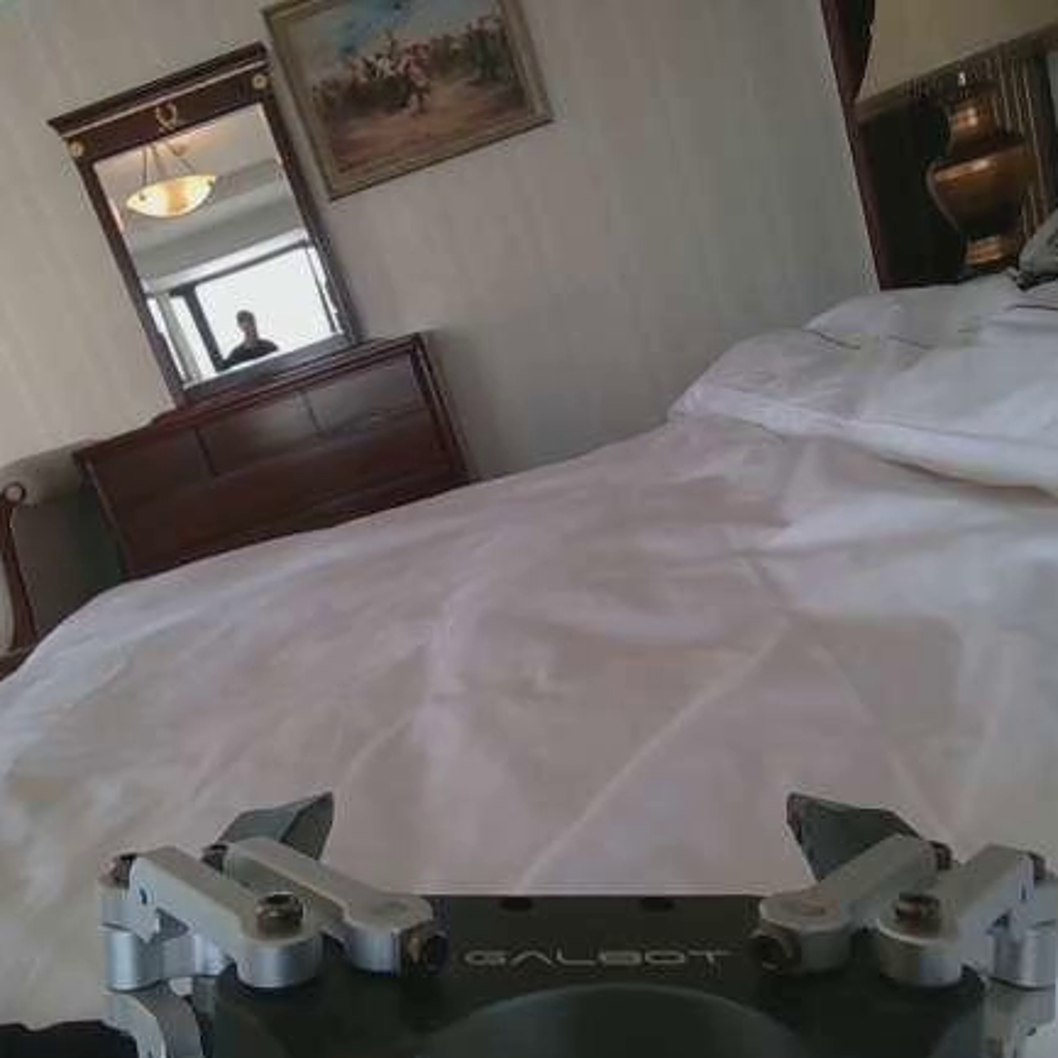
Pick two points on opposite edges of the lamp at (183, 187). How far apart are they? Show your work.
Actual span ~ 21.5 cm
Edges: (145, 175), (208, 195)
Apparent span = sqrt((208 - 145)**2 + (195 - 175)**2) = 66 px
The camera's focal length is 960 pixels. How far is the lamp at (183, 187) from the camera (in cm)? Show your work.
Depth = focal length * actual span / apparent span = 960 * 21.5 / 66 = 312.7 cm
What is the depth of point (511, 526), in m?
1.078
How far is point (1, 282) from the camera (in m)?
3.288
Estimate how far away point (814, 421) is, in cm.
105.8
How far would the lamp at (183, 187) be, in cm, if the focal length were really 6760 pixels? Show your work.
Depth = focal length * actual span / apparent span = 6760 * 21.5 / 66 = 2202.1 cm
